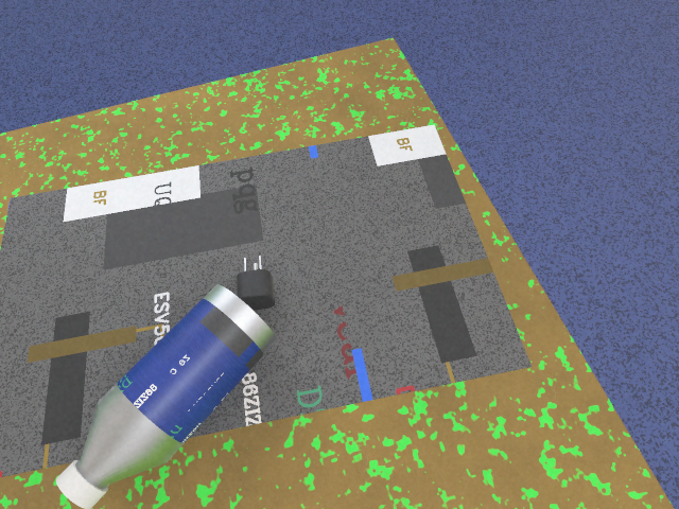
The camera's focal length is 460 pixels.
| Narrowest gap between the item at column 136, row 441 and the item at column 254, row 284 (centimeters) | 0.4 cm |
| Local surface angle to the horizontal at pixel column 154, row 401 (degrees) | 18° |
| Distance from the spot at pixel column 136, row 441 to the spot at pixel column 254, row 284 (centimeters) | 13.9 cm |
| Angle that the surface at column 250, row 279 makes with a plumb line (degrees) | 90° |
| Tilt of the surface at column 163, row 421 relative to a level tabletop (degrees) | 43° |
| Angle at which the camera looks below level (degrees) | 61° |
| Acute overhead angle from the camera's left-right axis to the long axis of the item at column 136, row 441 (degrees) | 51° |
